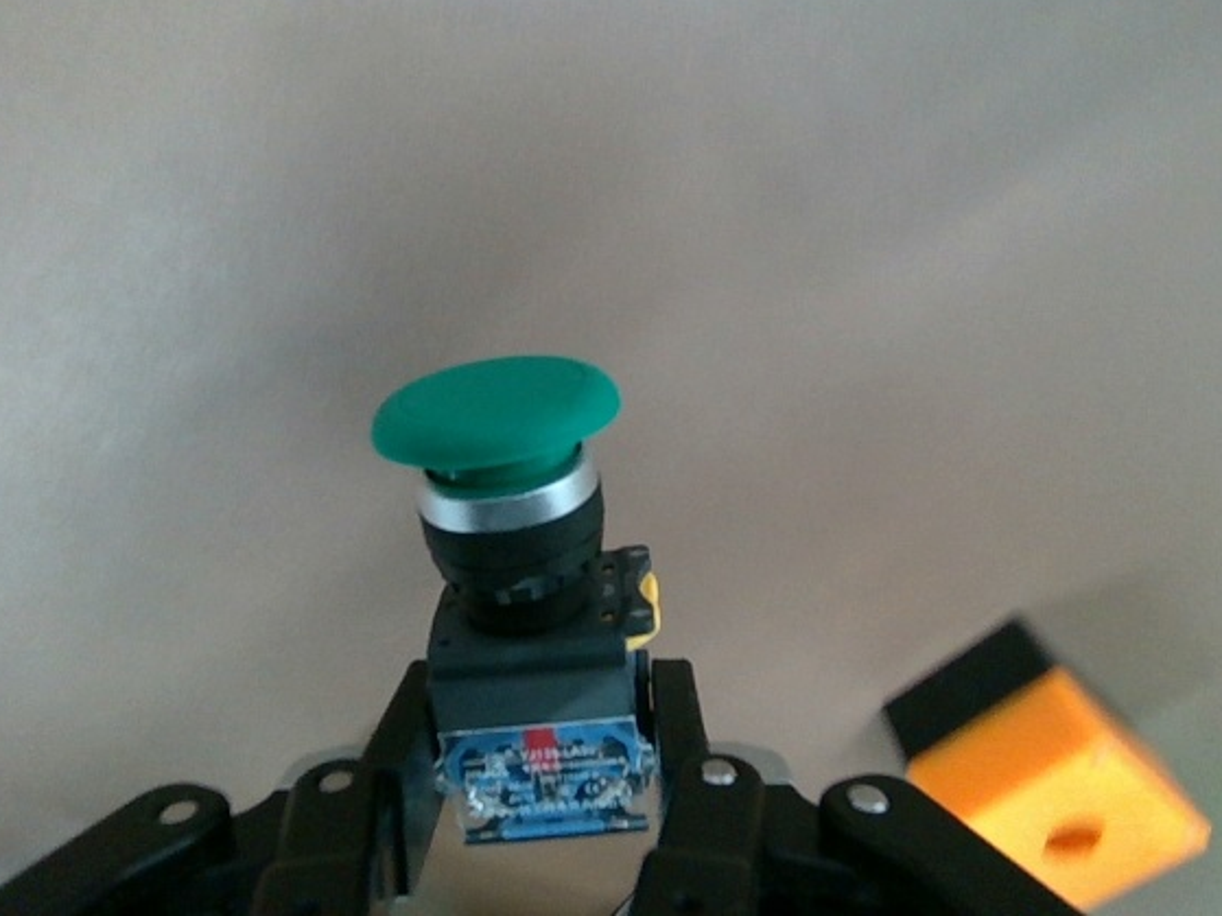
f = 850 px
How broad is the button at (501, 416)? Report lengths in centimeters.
About 3.6 cm, judging by the image.
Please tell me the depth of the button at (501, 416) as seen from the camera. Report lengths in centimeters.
Estimated at 12.4 cm.
